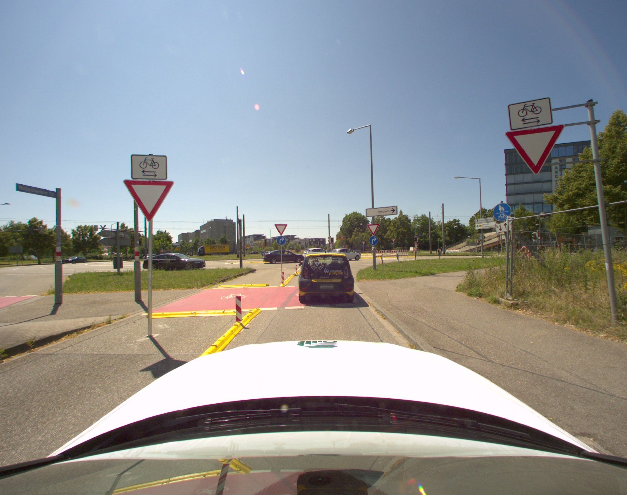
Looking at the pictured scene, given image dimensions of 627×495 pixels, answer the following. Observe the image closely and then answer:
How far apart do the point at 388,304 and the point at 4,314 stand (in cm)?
996

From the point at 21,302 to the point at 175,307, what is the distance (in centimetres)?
612

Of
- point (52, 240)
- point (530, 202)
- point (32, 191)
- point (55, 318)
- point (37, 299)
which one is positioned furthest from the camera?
point (530, 202)

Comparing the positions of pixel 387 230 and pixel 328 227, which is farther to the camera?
pixel 387 230

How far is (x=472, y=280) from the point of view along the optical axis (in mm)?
7492

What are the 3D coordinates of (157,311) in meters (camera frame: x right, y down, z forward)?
(-3.78, 1.53, 5.91)

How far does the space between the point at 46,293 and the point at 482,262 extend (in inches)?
650

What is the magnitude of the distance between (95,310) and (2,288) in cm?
1118

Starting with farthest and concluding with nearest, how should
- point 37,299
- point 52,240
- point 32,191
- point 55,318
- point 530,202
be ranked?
1. point 530,202
2. point 52,240
3. point 37,299
4. point 32,191
5. point 55,318

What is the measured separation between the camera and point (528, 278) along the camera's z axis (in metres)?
5.94

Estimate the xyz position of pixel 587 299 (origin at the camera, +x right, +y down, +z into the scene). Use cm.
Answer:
(450, 84, 400)

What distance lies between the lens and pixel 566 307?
14.3 feet

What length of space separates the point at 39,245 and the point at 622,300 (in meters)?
75.9

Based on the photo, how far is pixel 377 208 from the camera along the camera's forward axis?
1597 cm

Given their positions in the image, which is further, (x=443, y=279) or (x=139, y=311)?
(x=443, y=279)

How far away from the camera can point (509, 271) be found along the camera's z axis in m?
7.04

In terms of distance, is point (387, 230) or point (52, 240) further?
point (387, 230)

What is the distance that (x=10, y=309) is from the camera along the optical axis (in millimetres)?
7048

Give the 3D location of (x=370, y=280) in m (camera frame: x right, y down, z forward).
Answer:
(2.76, 1.58, 11.74)

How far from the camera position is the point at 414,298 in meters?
6.99

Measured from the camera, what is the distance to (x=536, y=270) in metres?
6.22

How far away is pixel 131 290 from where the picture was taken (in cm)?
995

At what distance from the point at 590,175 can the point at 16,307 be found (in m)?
41.2
